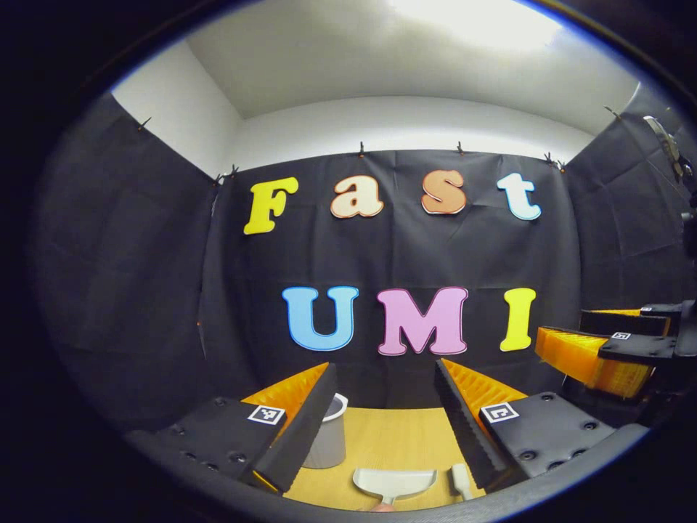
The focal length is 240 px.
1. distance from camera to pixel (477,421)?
6cm
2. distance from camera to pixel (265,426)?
7cm
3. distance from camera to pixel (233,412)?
7cm
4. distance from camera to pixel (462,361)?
67cm
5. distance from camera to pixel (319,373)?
14cm
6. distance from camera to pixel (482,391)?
9cm
